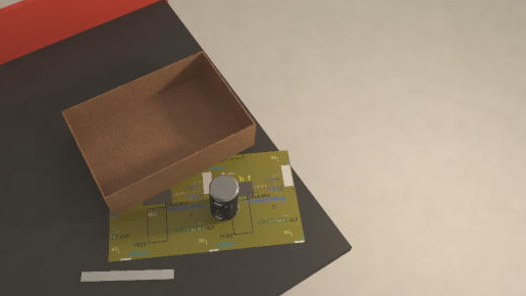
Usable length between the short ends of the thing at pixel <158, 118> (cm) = 38.7
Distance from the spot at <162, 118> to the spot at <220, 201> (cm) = 34.9
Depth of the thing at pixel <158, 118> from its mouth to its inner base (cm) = 9.4
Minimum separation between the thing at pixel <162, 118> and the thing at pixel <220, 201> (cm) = 8.3
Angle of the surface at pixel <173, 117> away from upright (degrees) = 90
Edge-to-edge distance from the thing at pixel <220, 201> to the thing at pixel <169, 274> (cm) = 15.2
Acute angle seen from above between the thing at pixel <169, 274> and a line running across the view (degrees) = 4
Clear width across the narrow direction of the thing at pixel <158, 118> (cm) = 26.3
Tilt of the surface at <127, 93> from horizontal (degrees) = 90
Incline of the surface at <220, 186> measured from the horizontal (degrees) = 0
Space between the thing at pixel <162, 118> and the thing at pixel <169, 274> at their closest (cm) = 13.2
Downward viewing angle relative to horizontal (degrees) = 60
